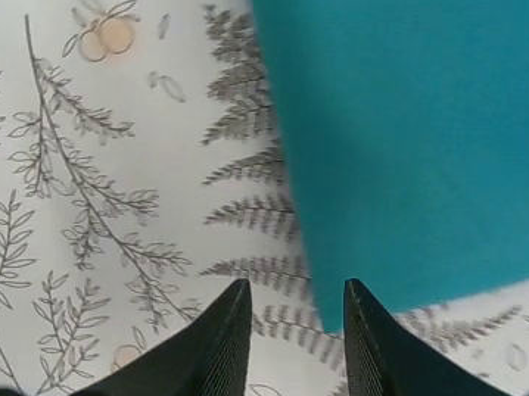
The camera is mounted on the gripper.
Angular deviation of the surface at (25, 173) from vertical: 90 degrees
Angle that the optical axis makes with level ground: 75 degrees
